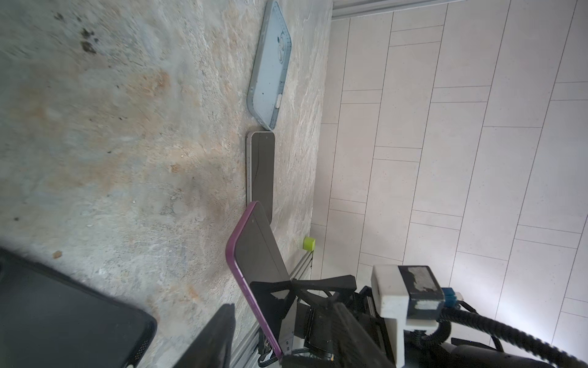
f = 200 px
Advance the TCP 0.09 m along its approach direction: would it remain short of the purple-edged phone at (254,257)? True or false? -> false
Tell the distance of the fingers tips to the purple phone case at (229,252). Measure in m. Just the number. -> 0.064
Q: lateral offset of the purple-edged phone at (254,257) from the end effector's fingertips. Measure in m. -> 0.023 left
